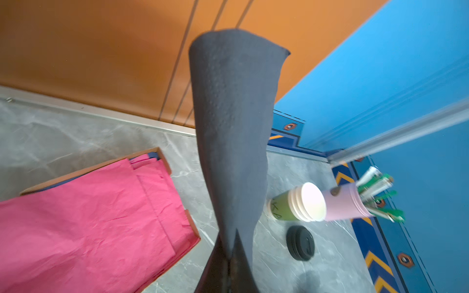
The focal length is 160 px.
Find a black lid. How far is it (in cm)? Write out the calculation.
Location: (300, 242)
Opposite edges: (286, 243), (314, 243)
Size in pixels = 314 - 286 = 28 px
Real size ~ 8.6 cm
Depth = focal length * real size / size in pixels = 160 * 8.6 / 28 = 49.1 cm
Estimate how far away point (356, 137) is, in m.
0.710
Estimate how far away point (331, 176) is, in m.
0.797
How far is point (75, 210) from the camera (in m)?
0.269
